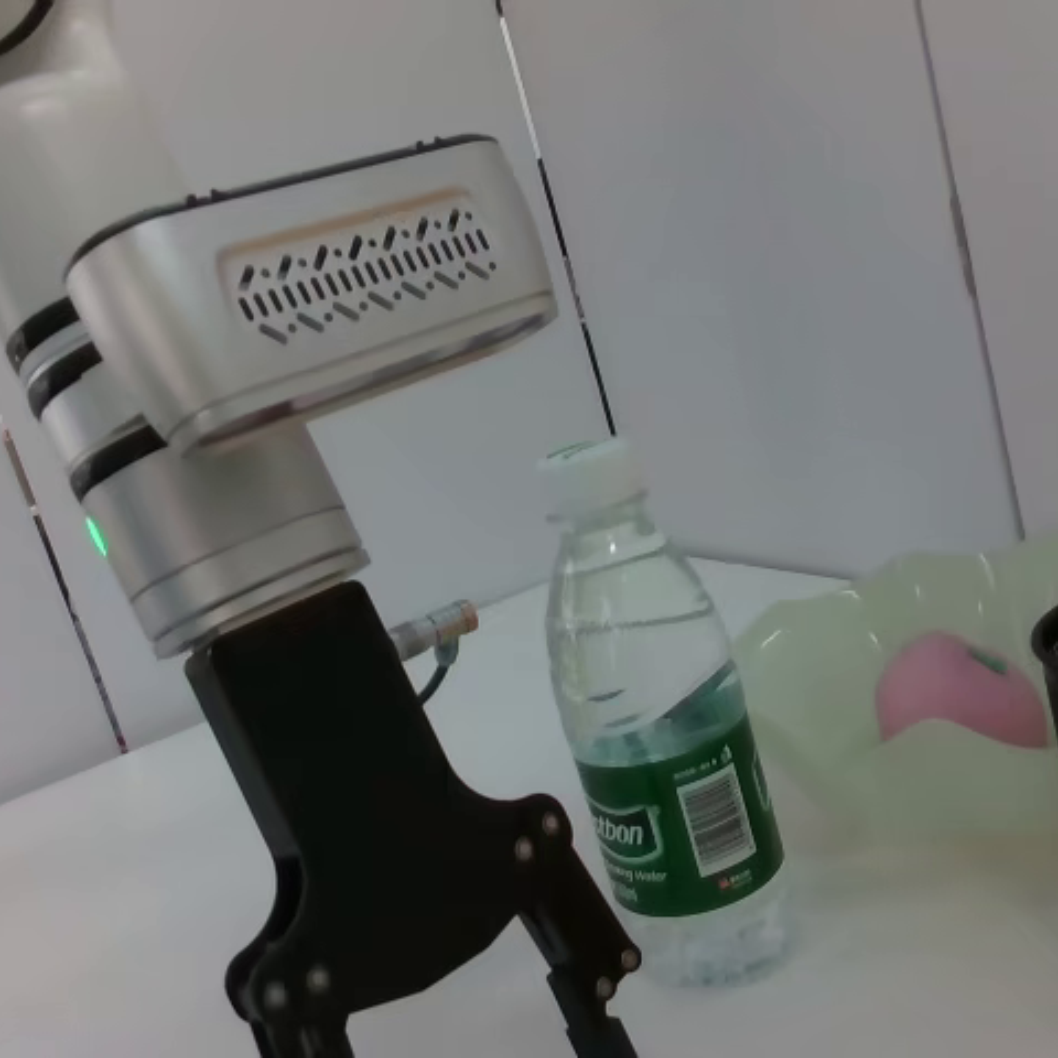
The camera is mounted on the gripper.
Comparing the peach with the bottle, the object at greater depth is the peach.
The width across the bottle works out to 0.06 m.
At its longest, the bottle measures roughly 0.18 m.
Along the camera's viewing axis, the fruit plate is 0.61 m out.
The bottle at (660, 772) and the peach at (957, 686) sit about 0.15 m from each other.
